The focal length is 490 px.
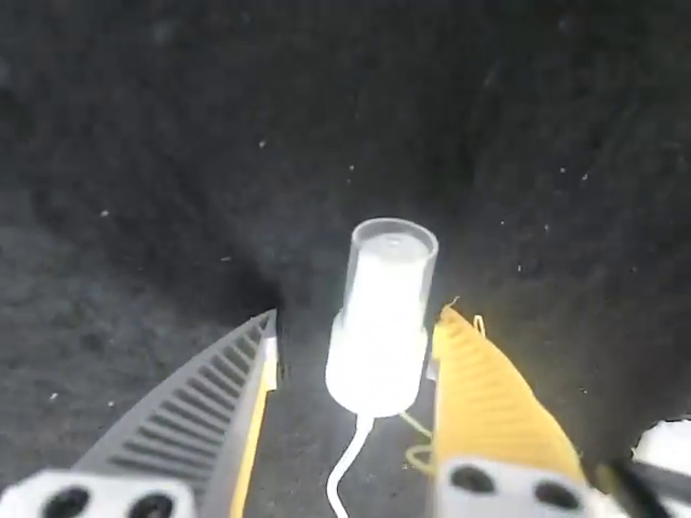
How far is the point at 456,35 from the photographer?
0.300 feet

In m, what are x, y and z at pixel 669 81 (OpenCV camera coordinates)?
(0.073, -0.038, 0.107)

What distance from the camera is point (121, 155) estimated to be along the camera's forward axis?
0.301 feet

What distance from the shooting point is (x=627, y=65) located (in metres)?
0.102

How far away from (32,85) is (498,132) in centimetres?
8.9

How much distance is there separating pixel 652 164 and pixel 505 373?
65 millimetres

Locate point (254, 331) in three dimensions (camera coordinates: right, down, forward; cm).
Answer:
(-1.9, 1.9, 12.0)

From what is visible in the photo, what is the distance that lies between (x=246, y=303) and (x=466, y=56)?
7.2cm

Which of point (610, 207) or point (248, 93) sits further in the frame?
point (610, 207)

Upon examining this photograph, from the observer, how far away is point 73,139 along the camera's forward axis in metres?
0.089

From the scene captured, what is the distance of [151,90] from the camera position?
0.086 metres

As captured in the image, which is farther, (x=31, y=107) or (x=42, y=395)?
(x=42, y=395)

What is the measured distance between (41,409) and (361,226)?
0.304 ft

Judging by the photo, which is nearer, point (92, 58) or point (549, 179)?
point (92, 58)

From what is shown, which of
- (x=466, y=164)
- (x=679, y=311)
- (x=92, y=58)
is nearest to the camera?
(x=92, y=58)

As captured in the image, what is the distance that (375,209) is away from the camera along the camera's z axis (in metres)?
0.109

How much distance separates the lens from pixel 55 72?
0.269ft

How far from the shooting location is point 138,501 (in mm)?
70

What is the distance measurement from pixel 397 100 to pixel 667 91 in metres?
0.063

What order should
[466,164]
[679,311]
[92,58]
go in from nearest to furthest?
1. [92,58]
2. [466,164]
3. [679,311]

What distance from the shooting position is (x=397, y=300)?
108 mm

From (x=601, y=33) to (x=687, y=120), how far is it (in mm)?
35

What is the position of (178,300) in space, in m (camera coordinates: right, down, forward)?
(-0.036, 0.011, 0.113)
